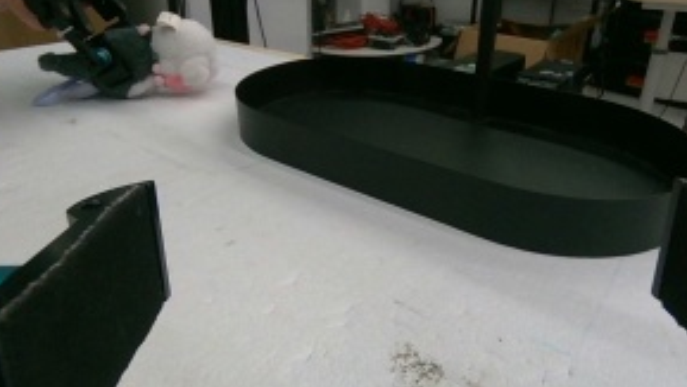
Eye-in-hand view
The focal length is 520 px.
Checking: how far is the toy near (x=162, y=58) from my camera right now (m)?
0.422
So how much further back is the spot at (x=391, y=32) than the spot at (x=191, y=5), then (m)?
1.344
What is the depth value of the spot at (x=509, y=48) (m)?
2.364
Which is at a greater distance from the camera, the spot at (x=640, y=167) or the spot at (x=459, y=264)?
spot at (x=640, y=167)
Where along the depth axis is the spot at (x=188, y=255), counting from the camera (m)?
0.232
